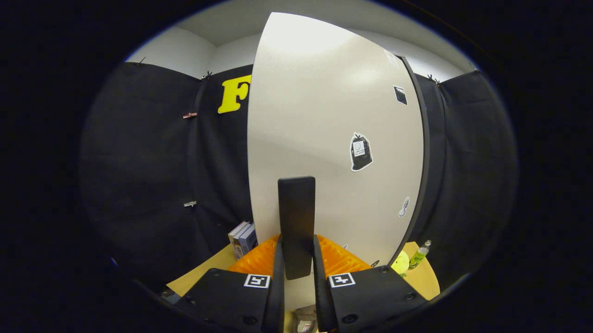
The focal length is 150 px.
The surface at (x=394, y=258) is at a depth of 11 inches.
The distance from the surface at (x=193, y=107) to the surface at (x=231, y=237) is 38 inches.
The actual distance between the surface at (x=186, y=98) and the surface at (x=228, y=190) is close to 31 inches.
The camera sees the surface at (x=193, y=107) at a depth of 30 inches.
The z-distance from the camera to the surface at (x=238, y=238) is 19 inches.
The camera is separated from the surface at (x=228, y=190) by 33 inches.
